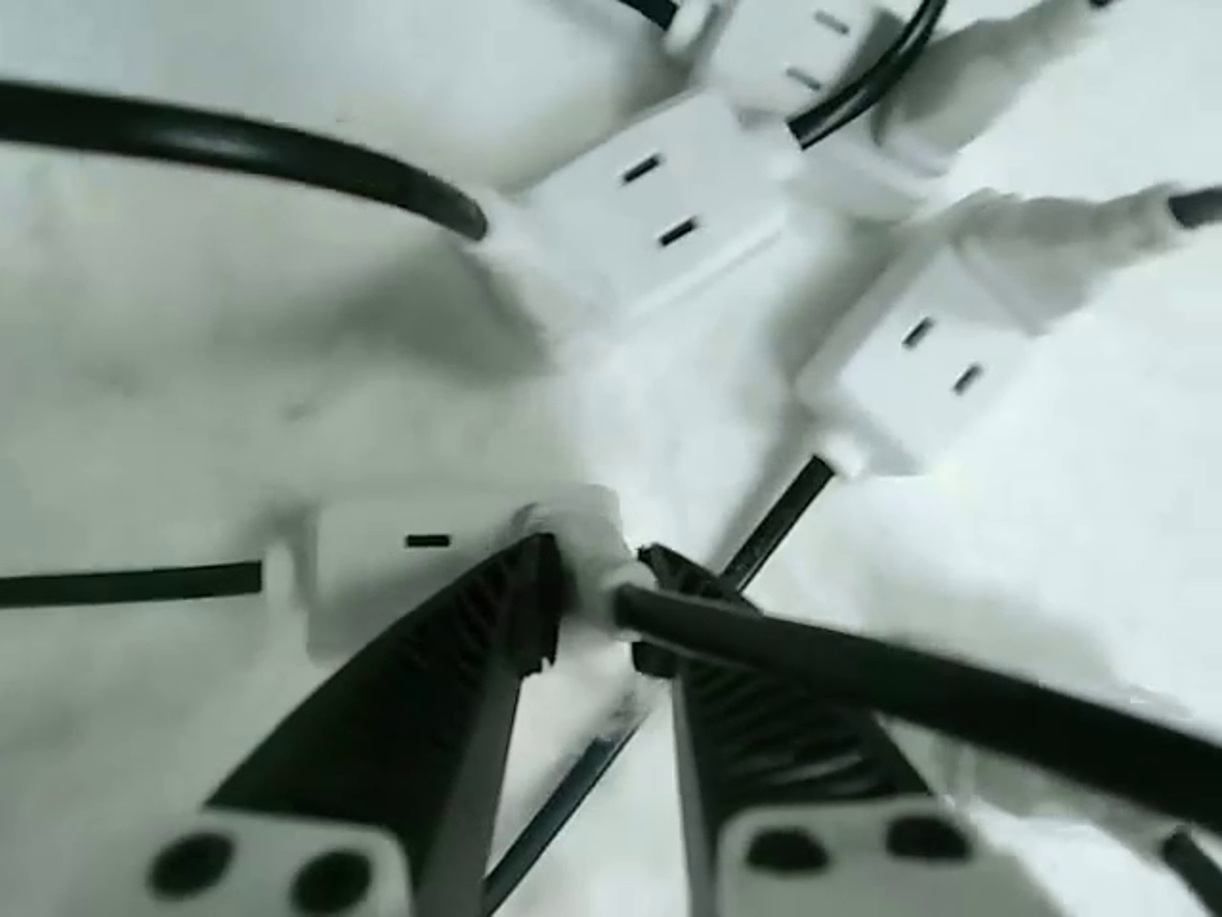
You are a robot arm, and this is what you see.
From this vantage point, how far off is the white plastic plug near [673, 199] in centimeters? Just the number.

13.8

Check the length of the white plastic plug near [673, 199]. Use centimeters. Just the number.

5.5

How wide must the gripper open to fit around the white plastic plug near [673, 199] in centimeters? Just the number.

2.7

